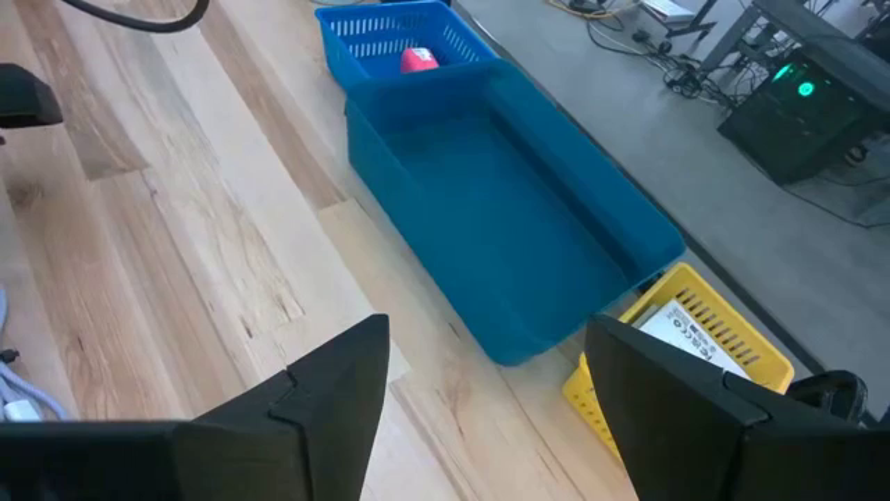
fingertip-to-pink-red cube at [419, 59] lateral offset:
left by 3.9cm
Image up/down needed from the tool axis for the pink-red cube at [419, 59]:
up
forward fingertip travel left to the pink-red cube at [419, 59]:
39.8cm
